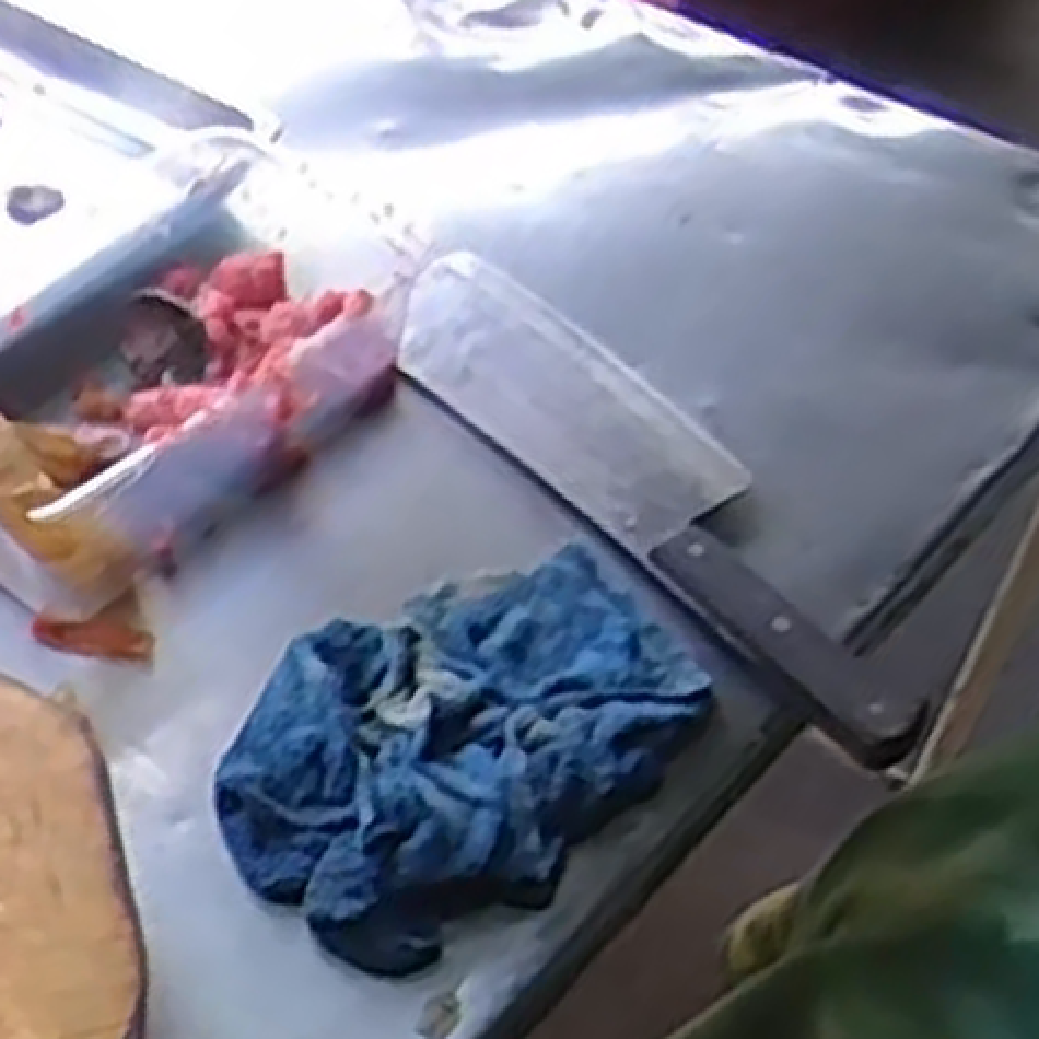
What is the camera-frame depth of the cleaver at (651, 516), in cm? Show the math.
Opposite edges: (416, 285), (925, 717)
Real size parallel to the image plane: about 30.9 cm
Size in pixels = sqrt((925 - 416)^2 + (717 - 285)^2) = 668 px
Focal length: about 1700 px
Distance = focal length * real size / size in pixels = 1700 * 30.9 / 668 = 78.6 cm
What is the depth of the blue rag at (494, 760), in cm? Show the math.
Opposite edges: (261, 900), (599, 562)
Real size parallel to the image plane: about 19.5 cm
Size in pixels = sqrt((599 - 261)^2 + (900 - 562)^2) = 478 px
Distance = focal length * real size / size in pixels = 1700 * 19.5 / 478 = 69.4 cm
